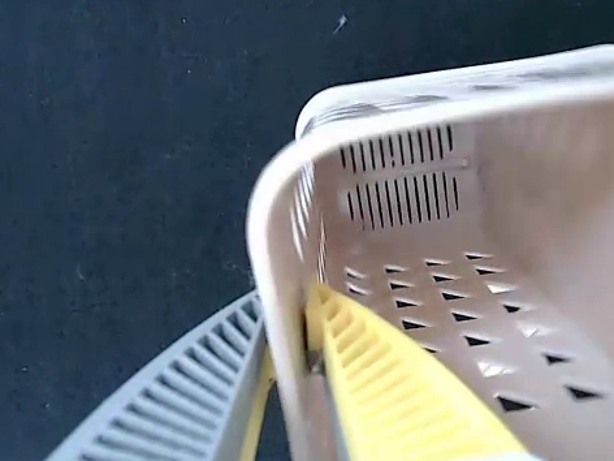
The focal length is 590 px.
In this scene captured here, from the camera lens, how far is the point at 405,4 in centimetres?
24.0

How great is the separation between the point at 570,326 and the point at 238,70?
0.159 m

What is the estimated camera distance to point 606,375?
15.2 cm

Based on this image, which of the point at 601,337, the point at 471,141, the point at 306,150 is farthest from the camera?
the point at 471,141

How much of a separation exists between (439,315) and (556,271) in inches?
1.50

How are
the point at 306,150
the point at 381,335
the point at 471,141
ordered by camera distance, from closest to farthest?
the point at 306,150 → the point at 381,335 → the point at 471,141

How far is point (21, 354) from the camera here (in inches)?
10.10

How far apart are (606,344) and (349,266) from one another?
90 mm

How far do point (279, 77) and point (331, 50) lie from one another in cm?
2.4

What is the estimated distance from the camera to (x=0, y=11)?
24.7 cm

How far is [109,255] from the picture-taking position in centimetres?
25.1

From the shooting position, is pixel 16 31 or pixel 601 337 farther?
pixel 16 31

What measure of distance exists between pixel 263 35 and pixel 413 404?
189 millimetres

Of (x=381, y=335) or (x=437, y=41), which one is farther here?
(x=437, y=41)

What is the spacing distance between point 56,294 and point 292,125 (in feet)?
0.399

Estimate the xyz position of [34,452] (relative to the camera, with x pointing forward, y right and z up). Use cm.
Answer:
(26.0, -11.6, -9.4)

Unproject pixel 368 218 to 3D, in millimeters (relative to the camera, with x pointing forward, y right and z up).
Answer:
(238, 25, 5)

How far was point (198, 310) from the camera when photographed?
9.92 inches

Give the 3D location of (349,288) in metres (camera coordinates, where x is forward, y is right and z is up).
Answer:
(0.205, 0.015, -0.020)

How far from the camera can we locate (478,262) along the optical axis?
21.5 centimetres

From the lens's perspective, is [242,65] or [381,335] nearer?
[381,335]

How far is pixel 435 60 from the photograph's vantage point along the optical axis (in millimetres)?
242

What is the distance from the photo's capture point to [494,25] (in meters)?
0.239
